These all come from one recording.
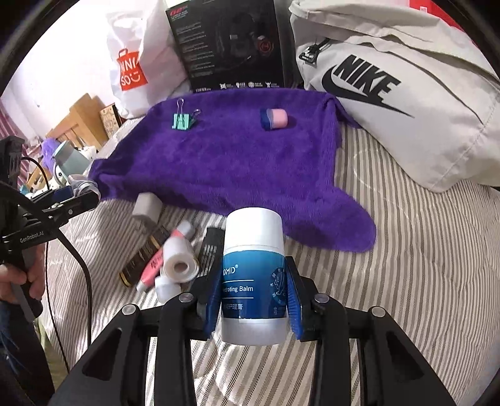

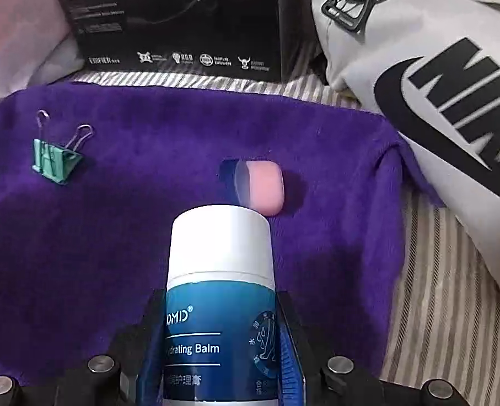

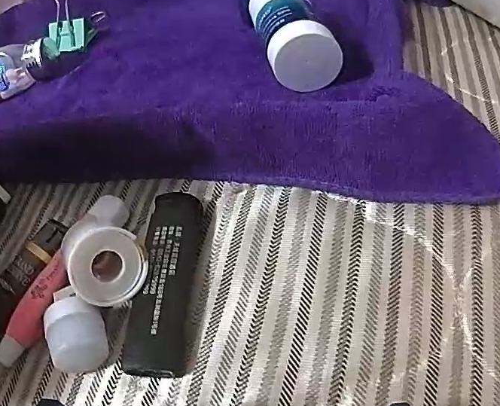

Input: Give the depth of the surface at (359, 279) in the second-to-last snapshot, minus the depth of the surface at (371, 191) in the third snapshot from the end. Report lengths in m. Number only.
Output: -0.025
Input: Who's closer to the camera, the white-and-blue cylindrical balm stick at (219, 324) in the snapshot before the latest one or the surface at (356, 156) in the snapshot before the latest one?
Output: white-and-blue cylindrical balm stick at (219, 324) in the snapshot before the latest one
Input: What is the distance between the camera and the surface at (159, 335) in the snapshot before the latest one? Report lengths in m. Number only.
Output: 0.086
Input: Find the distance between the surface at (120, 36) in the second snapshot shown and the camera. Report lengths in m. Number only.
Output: 0.272
